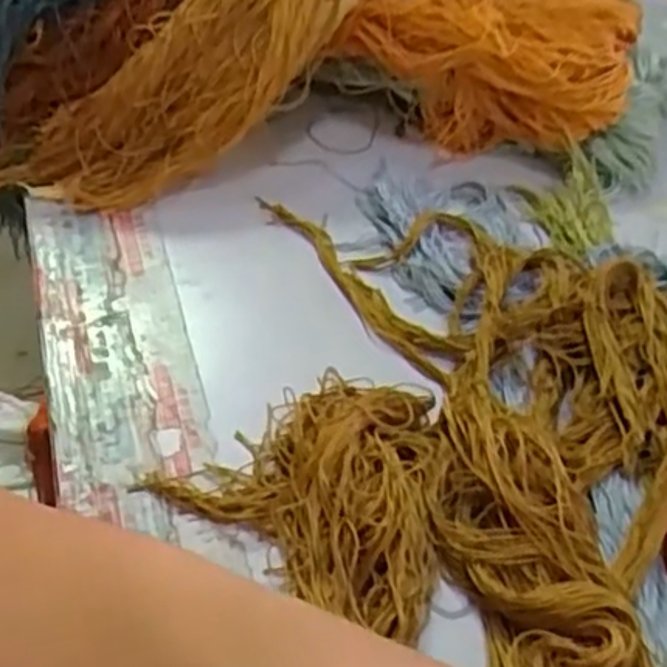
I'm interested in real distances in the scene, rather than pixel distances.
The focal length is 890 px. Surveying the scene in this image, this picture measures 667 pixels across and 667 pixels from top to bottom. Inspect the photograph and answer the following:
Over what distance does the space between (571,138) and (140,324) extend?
12.36 inches

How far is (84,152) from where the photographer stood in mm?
590

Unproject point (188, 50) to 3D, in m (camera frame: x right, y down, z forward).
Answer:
(-0.093, -0.179, 0.582)

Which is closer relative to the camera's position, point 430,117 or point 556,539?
point 556,539

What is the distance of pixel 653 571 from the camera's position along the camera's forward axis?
1.337 feet

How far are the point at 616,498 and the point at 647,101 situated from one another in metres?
0.318

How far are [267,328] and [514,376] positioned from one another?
0.198 m

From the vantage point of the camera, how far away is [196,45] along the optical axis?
0.583 metres

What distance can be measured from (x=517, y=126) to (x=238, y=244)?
0.694 feet

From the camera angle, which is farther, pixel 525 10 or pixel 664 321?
pixel 525 10

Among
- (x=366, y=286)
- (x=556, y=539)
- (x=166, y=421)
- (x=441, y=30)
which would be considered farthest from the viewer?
(x=441, y=30)

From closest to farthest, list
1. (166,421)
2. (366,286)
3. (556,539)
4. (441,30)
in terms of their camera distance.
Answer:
(556,539) < (166,421) < (366,286) < (441,30)

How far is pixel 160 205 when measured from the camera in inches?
23.60

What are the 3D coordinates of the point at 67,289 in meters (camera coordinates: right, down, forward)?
(-0.162, -0.027, 0.540)

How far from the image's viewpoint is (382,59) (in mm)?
630

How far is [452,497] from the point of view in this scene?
1.398 feet

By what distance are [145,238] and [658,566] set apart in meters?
0.357

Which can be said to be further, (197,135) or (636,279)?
(197,135)

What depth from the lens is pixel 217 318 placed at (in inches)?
24.46

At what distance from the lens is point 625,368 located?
471 mm

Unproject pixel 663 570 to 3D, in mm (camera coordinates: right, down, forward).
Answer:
(151, 109, 411)

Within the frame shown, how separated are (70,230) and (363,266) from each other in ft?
0.627

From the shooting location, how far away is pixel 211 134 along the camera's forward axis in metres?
0.592
